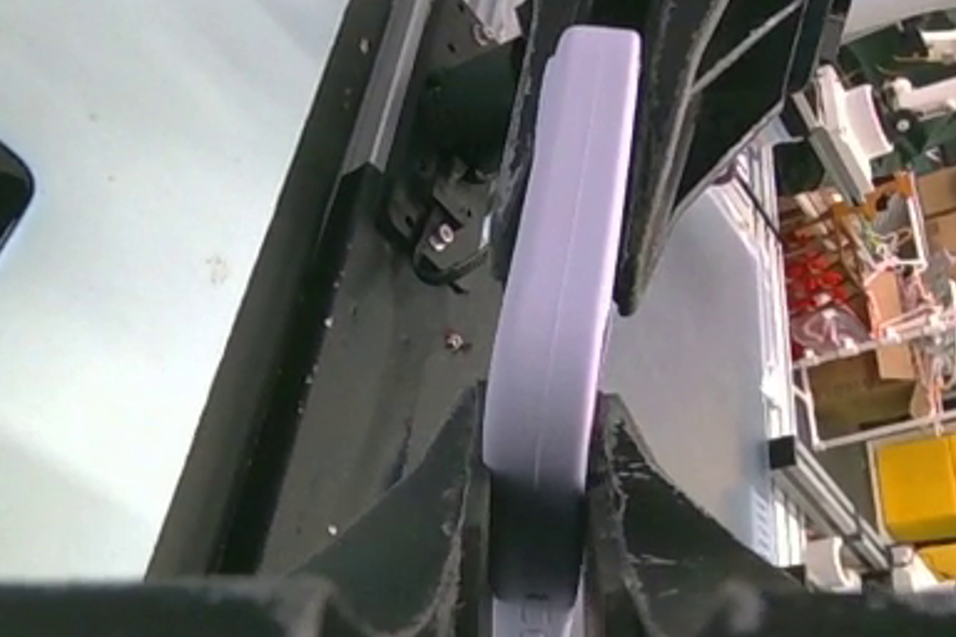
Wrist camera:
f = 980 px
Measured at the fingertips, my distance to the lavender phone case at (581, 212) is 1.5 in.
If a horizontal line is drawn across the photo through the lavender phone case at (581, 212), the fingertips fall below it.
